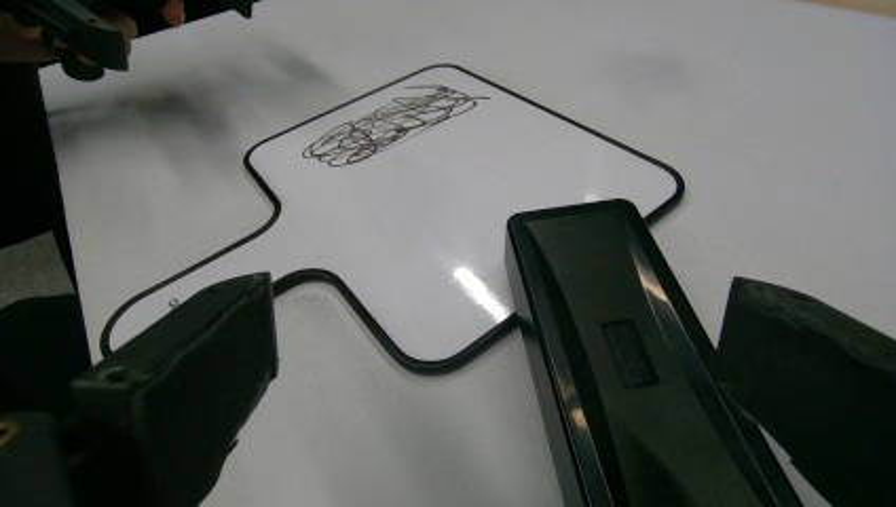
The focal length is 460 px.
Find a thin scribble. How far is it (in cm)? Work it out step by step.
Location: (364, 136)
Opposite edges: (313, 157), (455, 91)
Apparent size = sqrt((455 - 313)^2 + (157 - 91)^2) = 157 px
Real size: about 10.1 cm
Distance from the camera = focal length * real size / apparent size = 460 * 10.1 / 157 = 29.6 cm
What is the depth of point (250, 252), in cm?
21.9
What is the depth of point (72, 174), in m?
0.298
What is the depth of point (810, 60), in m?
0.278
